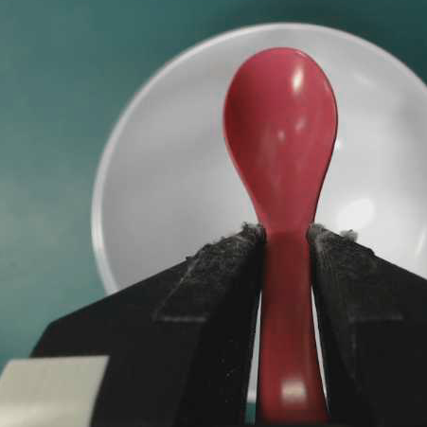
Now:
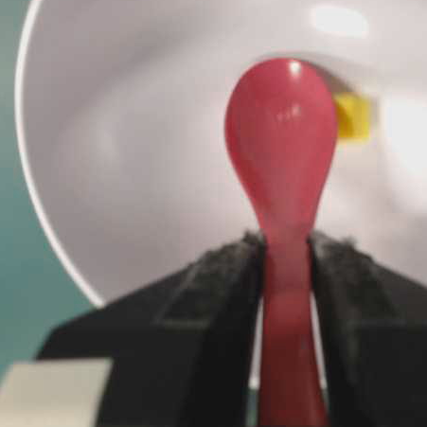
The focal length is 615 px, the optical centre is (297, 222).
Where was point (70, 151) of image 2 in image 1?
[125, 218]
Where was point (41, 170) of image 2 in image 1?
[103, 224]
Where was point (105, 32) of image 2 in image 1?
[163, 142]
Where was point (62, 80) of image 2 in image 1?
[128, 166]
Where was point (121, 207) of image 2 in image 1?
[154, 268]
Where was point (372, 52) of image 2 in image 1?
[354, 172]
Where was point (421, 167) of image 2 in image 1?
[390, 253]
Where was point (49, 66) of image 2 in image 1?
[122, 155]
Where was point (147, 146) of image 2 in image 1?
[180, 230]
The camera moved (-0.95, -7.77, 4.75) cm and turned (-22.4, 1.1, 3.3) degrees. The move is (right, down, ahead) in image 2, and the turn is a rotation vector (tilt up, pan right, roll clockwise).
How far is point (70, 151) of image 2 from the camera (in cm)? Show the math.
Match in image 1: (125, 218)
Lens distortion: small
Without the rotation = (125, 218) rotated by (22.4, -1.1, -3.3) degrees = (90, -25)
Parallax in y = -25 - 151 = -176 px
Pixels from centre = -25 - 222 = -247 px
Depth = (focal length × move down - pixels from centre × move ahead) / parallax = (615 × (-7.77) - (-247) × 4.75) / (-176) = (-4778.55 - (-1173.25)) / (-176) = -3605.3 / (-176) = 20.5 cm
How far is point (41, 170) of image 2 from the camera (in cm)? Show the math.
Match in image 1: (103, 224)
Lens distortion: small
Without the rotation = (103, 224) rotated by (22.4, -1.1, -3.3) degrees = (68, -17)
Parallax in y = -17 - 170 = -187 px
Pixels from centre = -17 - 222 = -239 px
Depth = (focal length × move down - pixels from centre × move ahead) / parallax = (615 × (-7.77) - (-239) × 4.75) / (-187) = (-4778.55 - (-1135.25)) / (-187) = -3643.3 / (-187) = 19.5 cm
